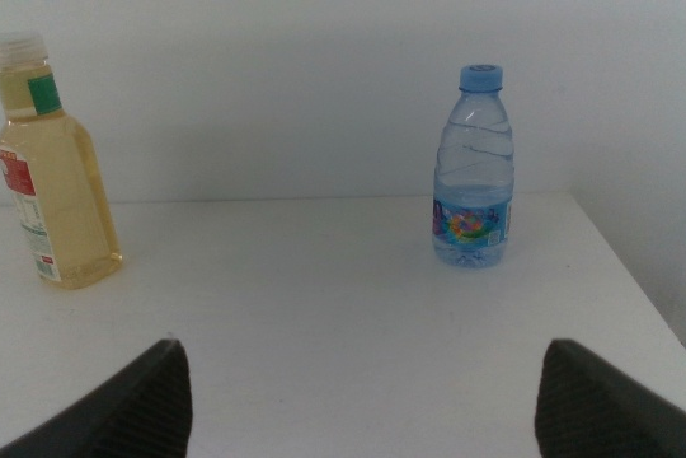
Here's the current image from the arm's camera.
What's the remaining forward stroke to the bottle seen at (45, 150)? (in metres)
The bottle seen at (45, 150) is 0.335 m ahead.
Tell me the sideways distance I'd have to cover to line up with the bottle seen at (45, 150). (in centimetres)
23.0 cm left, approximately.
